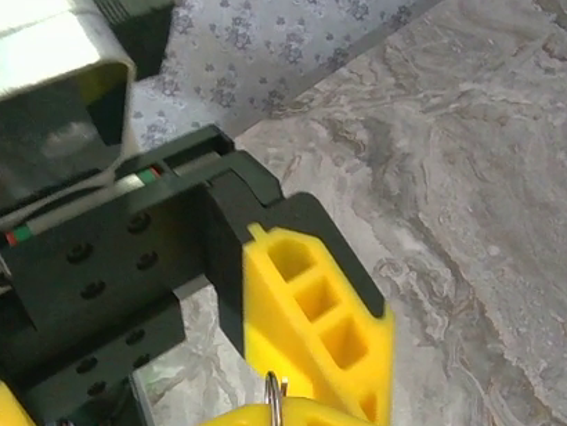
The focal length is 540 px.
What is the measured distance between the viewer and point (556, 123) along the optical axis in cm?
56.9

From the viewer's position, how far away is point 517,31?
674mm

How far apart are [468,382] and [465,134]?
281 millimetres

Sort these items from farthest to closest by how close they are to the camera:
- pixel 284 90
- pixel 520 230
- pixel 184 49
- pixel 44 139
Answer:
pixel 284 90
pixel 184 49
pixel 520 230
pixel 44 139

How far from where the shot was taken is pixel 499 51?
66.2cm

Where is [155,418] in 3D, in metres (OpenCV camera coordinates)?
(-0.128, 0.205, 0.530)

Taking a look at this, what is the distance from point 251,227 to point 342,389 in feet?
0.15

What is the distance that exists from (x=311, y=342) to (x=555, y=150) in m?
0.51

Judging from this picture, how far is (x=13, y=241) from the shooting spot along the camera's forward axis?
12.6cm

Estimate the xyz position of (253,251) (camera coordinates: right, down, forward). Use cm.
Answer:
(-0.7, 1.0, 13.5)

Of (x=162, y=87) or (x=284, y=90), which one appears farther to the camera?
(x=284, y=90)

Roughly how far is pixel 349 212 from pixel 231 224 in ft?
1.54

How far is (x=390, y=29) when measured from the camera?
832 mm

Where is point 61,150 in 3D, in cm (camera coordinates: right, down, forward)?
(-4.2, -1.2, 10.2)

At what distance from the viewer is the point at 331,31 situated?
0.79 metres

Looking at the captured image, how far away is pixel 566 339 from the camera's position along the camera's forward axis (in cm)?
43.9

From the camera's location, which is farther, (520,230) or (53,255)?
(520,230)

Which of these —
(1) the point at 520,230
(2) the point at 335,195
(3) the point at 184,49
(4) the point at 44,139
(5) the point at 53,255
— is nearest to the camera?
(4) the point at 44,139

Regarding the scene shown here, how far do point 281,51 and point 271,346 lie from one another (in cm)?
67.8

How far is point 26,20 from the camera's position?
0.08 m

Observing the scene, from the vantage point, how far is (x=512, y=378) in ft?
1.43

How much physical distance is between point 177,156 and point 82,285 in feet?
0.14

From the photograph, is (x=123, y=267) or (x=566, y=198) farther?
(x=566, y=198)
